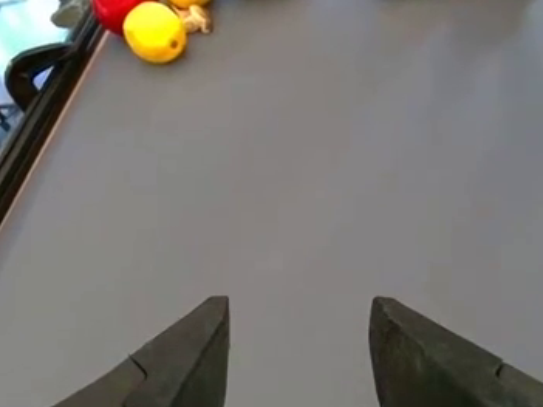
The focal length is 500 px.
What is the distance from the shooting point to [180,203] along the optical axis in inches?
14.69

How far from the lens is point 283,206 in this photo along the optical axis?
348 millimetres

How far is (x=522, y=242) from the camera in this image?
11.49 inches

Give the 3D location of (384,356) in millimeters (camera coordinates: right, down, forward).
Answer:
(21, 29, 93)

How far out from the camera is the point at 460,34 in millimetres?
418

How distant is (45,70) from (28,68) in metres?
0.016

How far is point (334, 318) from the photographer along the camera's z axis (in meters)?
0.288

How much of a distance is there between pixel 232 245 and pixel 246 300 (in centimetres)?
4.5

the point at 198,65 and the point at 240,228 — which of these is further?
the point at 198,65

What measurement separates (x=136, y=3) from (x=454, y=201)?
0.365 m

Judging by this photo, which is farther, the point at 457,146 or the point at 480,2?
the point at 480,2

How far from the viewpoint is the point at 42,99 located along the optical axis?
481mm

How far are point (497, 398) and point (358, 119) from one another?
1.104 ft

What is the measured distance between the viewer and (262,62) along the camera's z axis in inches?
17.98

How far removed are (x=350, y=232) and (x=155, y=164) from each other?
0.573 feet

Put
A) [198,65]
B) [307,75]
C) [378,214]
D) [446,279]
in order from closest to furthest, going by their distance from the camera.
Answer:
[446,279] → [378,214] → [307,75] → [198,65]

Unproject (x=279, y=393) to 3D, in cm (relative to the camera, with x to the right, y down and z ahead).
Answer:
(0.4, 10.4, 26.8)

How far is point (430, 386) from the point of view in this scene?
74 millimetres

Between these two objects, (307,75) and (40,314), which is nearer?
(40,314)

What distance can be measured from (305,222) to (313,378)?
0.107 m

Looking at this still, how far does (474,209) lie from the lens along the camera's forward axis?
1.026ft

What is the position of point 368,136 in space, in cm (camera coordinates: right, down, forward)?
(7.1, -4.8, 37.1)

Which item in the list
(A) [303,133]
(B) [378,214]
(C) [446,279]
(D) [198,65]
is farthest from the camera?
(D) [198,65]
